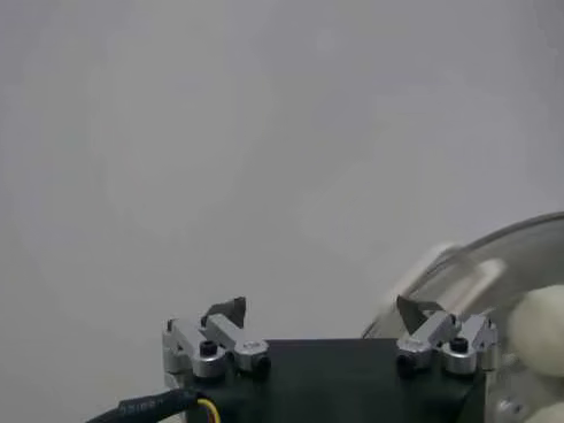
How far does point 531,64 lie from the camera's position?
2.189 ft

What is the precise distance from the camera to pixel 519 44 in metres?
0.66

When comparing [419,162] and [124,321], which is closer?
[124,321]

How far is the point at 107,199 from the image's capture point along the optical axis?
0.59 metres

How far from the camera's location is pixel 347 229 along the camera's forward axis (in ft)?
2.02

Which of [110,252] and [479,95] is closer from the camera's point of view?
[110,252]

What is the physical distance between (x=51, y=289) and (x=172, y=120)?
0.32 m

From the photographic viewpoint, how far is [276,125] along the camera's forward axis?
617mm

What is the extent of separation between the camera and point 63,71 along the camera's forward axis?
1.893 ft

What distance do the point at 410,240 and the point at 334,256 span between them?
133 millimetres

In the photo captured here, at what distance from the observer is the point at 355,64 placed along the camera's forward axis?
63.2 centimetres

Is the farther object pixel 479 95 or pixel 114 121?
pixel 479 95

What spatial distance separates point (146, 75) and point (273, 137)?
21.7cm

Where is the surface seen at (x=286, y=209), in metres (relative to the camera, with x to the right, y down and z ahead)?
(0.008, -0.003, 0.612)

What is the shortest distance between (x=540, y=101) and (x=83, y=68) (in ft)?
2.56

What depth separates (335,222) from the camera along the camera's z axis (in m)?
0.62

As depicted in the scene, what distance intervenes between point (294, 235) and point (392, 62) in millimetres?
338

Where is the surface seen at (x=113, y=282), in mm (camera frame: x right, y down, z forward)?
(-258, 108, 590)

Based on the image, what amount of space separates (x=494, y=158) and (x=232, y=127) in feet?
1.51

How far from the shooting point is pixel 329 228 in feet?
2.02

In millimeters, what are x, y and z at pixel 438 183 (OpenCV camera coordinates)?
(269, -48, 635)
